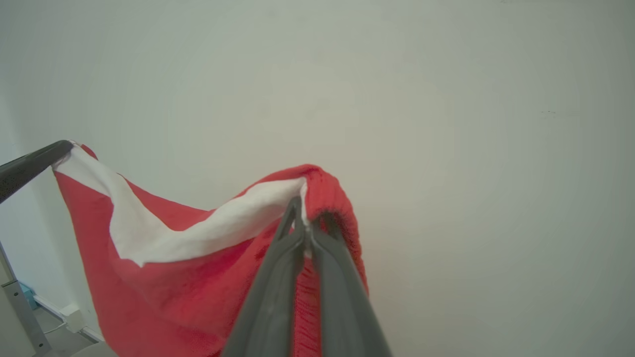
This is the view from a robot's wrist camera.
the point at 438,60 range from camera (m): 0.271
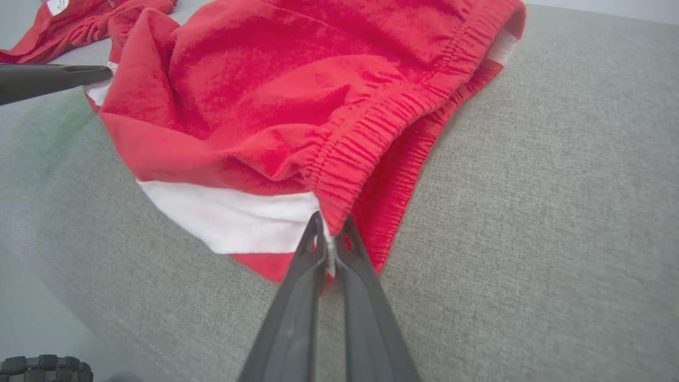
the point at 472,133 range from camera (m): 0.149
